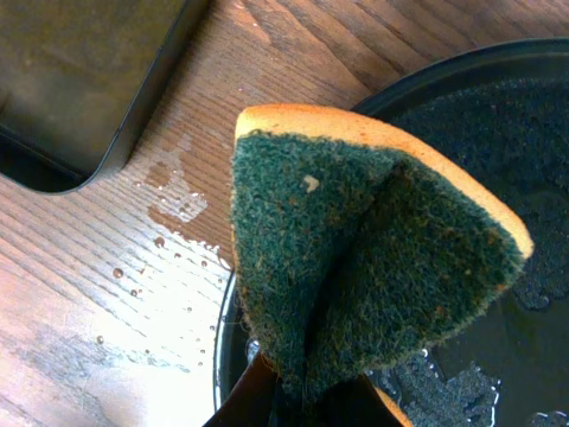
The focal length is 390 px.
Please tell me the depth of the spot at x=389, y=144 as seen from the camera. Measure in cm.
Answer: 6.0
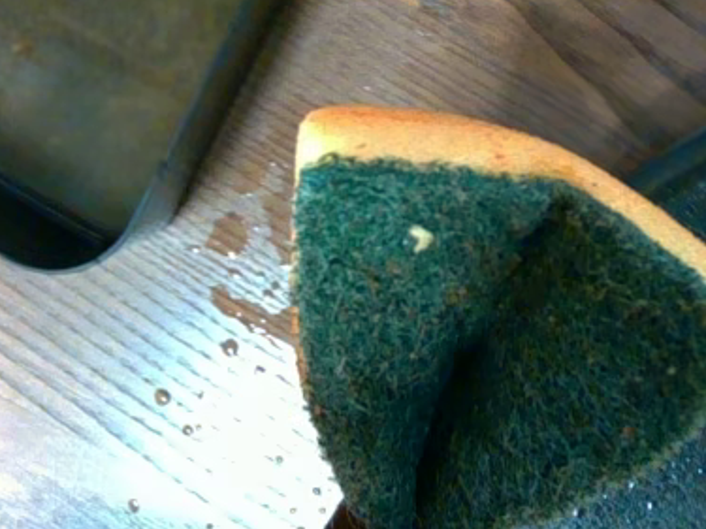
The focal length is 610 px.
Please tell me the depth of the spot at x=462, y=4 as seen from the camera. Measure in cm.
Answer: 19.1
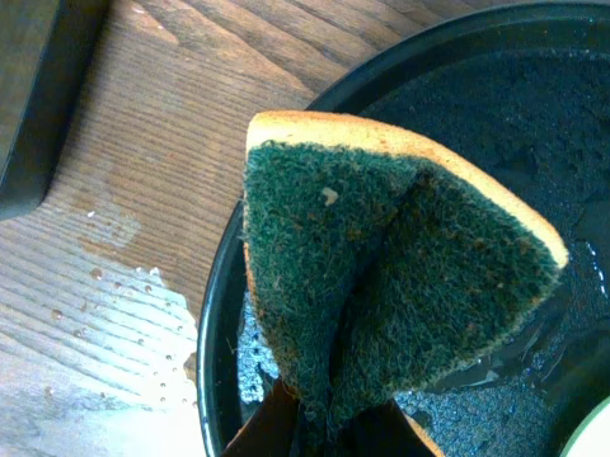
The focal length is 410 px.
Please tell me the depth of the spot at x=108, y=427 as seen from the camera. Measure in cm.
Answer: 22.1
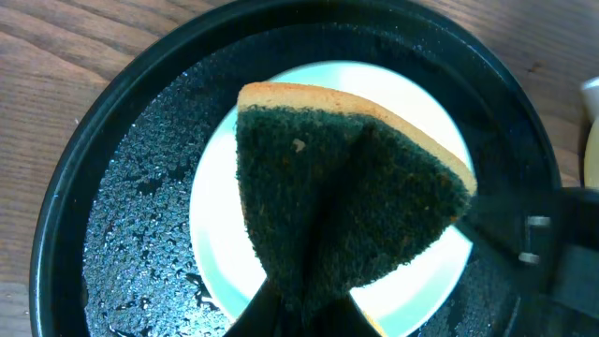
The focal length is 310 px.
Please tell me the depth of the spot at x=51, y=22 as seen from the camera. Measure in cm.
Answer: 17.0
